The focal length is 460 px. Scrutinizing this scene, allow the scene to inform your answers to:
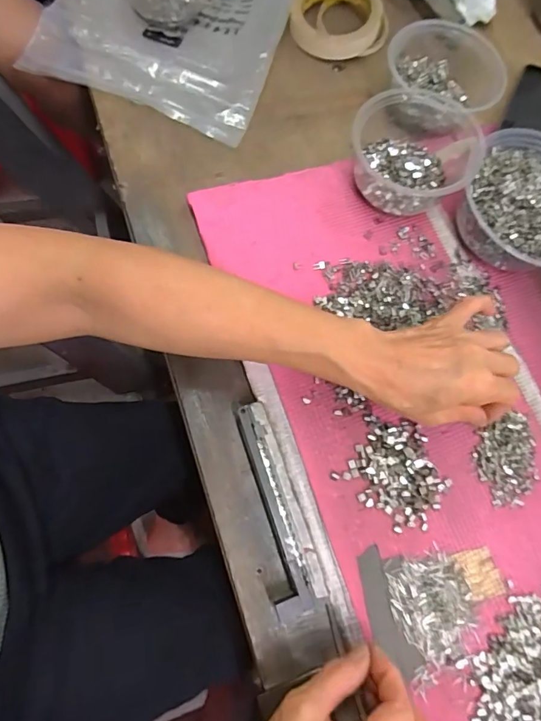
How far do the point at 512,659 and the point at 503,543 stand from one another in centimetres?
7.8

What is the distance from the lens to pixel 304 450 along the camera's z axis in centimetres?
37.5

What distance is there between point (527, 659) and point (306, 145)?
471 mm

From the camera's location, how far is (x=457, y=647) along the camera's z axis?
1.152ft

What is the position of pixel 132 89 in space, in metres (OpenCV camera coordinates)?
(-0.142, -0.278, 0.456)

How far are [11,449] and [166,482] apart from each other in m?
0.180

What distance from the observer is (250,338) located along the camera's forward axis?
0.316 m

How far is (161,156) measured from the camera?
0.438m

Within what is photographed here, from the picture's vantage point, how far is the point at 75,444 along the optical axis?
535mm

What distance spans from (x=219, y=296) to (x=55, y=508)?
36.1cm

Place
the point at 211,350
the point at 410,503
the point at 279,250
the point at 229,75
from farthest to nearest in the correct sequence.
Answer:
the point at 229,75 → the point at 279,250 → the point at 410,503 → the point at 211,350

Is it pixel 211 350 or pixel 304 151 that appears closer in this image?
pixel 211 350

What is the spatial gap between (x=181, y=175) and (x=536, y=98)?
477 mm

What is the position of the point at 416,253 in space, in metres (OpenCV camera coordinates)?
(0.137, -0.102, 0.439)

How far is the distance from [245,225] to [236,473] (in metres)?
0.218

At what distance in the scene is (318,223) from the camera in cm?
43.0

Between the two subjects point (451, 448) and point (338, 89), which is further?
point (338, 89)

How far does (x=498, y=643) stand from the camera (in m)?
0.355

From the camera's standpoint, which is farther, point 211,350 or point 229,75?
point 229,75

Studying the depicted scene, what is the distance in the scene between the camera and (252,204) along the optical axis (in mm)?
425

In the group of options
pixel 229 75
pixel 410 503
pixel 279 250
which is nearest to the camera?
pixel 410 503

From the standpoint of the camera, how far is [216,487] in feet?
1.203

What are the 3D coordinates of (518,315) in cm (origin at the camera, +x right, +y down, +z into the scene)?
(23.0, -4.3, 43.7)
